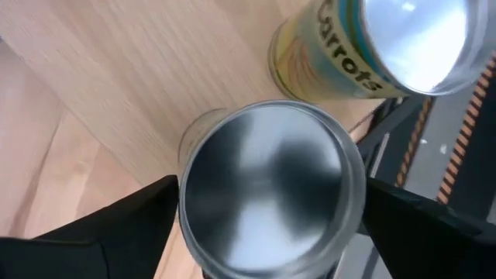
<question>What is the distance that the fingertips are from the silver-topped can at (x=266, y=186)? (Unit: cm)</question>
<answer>Approximately 1.0 centimeters.</answer>
